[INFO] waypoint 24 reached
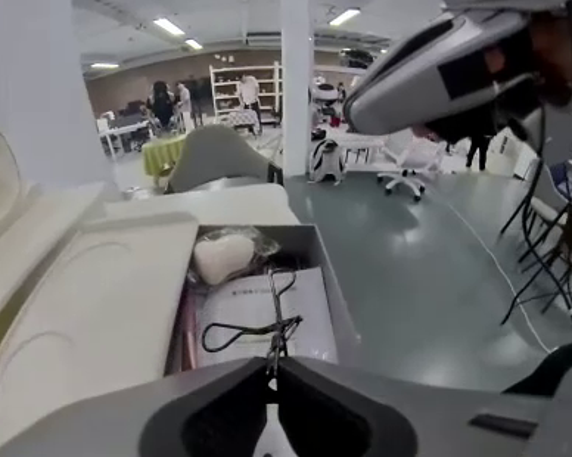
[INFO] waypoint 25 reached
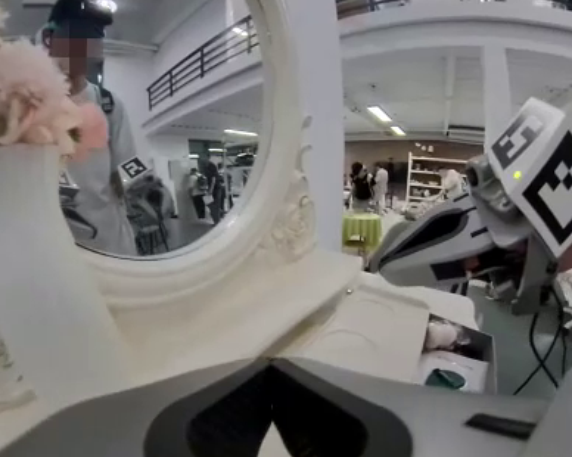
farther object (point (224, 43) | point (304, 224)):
point (224, 43)
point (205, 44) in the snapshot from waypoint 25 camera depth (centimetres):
335.1
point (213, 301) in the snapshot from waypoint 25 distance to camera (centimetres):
31.8
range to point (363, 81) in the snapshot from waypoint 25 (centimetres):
297.9
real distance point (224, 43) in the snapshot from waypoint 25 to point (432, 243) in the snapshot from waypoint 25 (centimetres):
463.0
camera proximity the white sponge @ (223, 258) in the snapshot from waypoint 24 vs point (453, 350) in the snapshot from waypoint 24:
white sponge @ (223, 258) in the snapshot from waypoint 24
